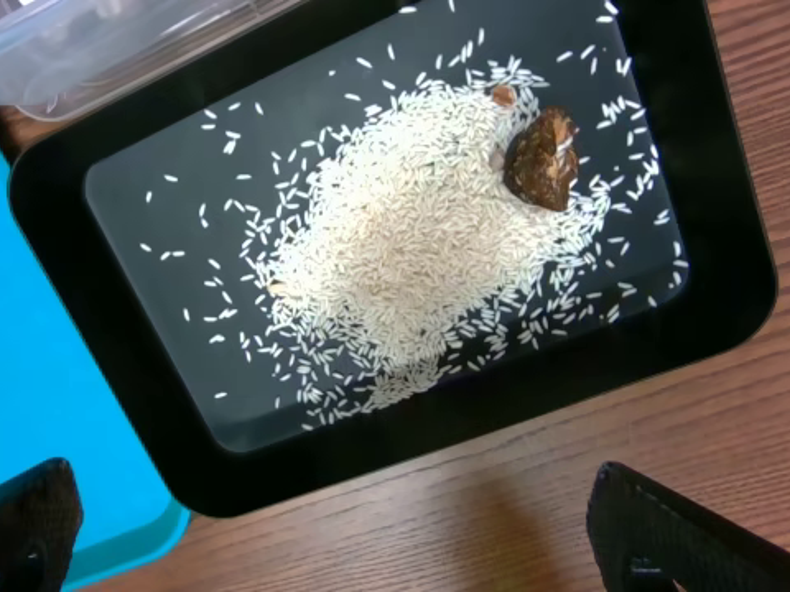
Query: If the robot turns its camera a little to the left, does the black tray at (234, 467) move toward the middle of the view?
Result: yes
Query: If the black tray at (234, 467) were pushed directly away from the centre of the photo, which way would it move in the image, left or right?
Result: left
